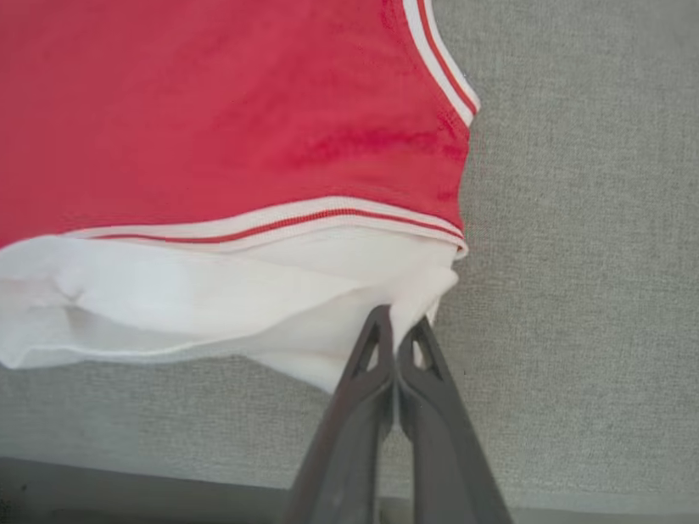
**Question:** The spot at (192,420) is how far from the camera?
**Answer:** ~21.0 cm.

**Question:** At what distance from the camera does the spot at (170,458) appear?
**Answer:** ~21.0 cm.

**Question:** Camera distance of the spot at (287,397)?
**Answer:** ~20.6 cm.

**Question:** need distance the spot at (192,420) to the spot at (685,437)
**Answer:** ~25.1 cm.

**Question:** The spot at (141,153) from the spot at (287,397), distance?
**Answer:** ~13.4 cm.

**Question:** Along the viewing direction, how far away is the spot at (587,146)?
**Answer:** ~20.2 cm.

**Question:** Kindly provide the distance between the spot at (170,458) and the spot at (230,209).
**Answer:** ~12.6 cm.

